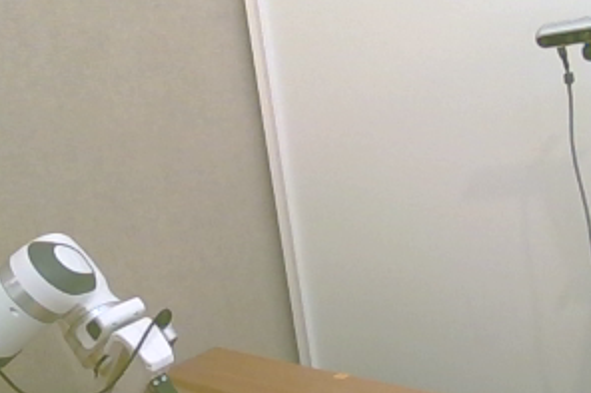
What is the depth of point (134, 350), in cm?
94.6
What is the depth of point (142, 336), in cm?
95.6
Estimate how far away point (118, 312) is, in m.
0.972
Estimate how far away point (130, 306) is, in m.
0.984
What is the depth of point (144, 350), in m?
0.946
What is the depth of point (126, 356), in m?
0.982
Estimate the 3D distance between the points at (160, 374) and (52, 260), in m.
0.188
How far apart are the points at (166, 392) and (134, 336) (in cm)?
8.1
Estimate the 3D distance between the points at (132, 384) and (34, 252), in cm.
20.1
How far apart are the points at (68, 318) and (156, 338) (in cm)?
13.2
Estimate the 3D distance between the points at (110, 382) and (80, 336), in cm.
8.4
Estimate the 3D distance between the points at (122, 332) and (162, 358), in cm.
5.8
